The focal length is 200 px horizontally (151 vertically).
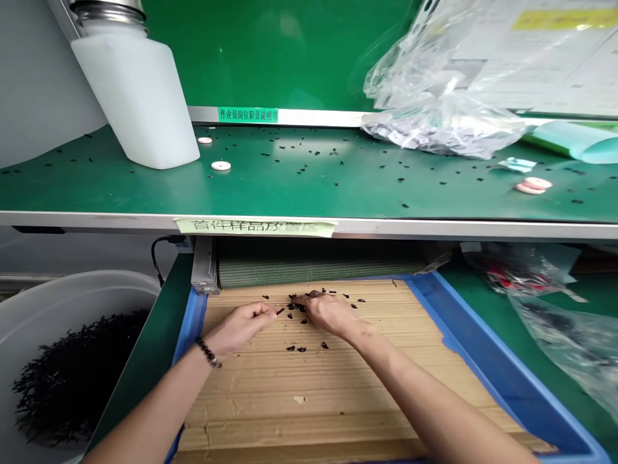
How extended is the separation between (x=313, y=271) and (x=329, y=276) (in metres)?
0.038

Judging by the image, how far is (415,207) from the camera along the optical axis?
17.3 centimetres

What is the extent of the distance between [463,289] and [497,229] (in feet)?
1.989

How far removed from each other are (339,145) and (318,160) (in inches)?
3.24

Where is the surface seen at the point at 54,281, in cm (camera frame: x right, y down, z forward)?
(-87.2, 22.9, 53.0)

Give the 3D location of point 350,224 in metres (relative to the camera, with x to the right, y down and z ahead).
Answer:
(0.027, -0.007, 0.152)

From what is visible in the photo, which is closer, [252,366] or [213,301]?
[252,366]

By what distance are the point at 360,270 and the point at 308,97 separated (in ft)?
2.589

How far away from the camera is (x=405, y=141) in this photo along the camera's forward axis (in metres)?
0.314

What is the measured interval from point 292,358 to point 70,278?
819mm

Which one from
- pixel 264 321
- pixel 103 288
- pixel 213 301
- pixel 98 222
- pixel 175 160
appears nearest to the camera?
pixel 98 222

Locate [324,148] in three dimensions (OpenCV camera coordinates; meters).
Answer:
(0.018, -0.141, 0.275)

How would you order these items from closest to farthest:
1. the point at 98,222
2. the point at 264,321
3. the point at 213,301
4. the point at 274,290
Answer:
the point at 98,222 → the point at 264,321 → the point at 213,301 → the point at 274,290

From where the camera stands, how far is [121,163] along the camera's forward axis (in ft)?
0.547

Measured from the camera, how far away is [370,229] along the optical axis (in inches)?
6.26

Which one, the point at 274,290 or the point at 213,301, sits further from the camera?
the point at 274,290

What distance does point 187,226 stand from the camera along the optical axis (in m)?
0.129

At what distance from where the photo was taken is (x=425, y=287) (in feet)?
1.908

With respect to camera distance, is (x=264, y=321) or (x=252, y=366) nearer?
(x=264, y=321)

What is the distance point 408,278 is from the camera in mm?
611

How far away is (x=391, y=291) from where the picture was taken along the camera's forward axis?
568 mm

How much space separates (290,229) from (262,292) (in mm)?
396

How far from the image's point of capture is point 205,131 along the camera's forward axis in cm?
28.6
